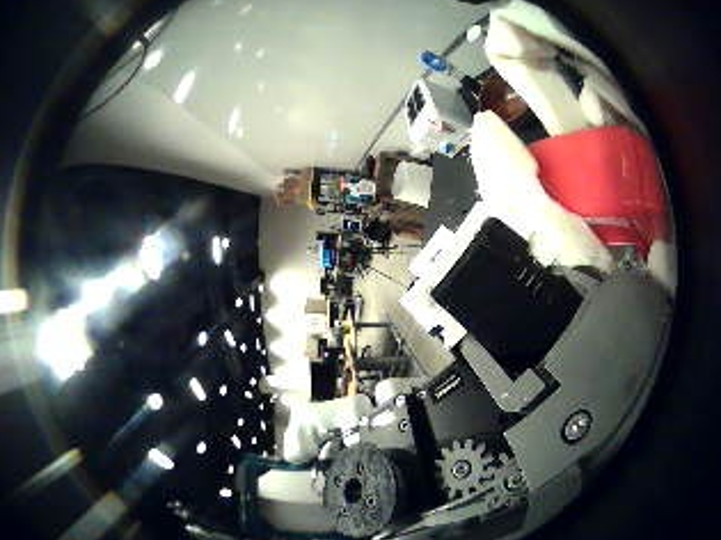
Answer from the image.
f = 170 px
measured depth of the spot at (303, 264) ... 6.15 m
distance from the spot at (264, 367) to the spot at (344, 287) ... 4.81 m
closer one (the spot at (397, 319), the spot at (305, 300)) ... The spot at (397, 319)
